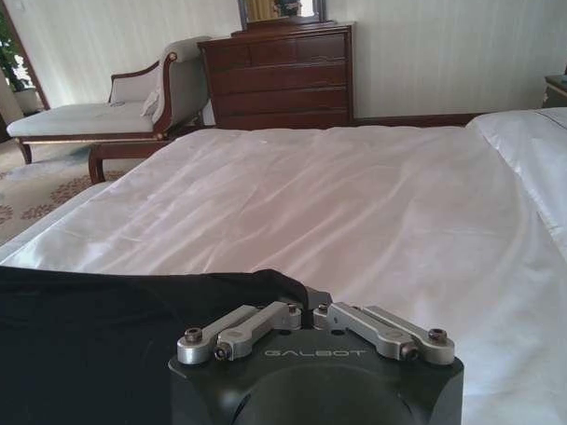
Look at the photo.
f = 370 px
farther item, pixel [75, 61] vs pixel [15, 212] - Pixel [75, 61]
pixel [566, 372] distance from lens - 0.44 m
range to pixel [112, 130] - 3.00 m
larger camera distance pixel [421, 74] or pixel [194, 163] - Pixel [421, 74]
line length pixel [566, 372] to pixel [301, 167] - 0.77 m
pixel [301, 167] distance from viewpoint - 1.07 m
